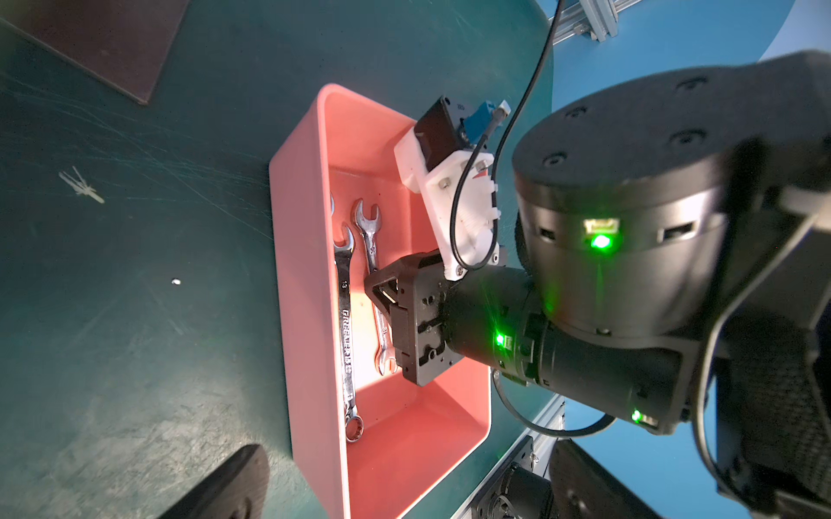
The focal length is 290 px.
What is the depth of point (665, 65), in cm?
48.8
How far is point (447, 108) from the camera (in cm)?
15.5
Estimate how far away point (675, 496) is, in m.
0.553
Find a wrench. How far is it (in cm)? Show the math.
Location: (353, 422)
Opposite edges: (343, 245), (354, 441)
Apparent size = sqrt((354 - 343)^2 + (441 - 245)^2) = 196 px
Actual size ≈ 15.6 cm
Depth = focal length * actual size / apparent size = 290 * 15.6 / 196 = 23.1 cm
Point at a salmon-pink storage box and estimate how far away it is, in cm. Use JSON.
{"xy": [370, 478], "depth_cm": 21.1}
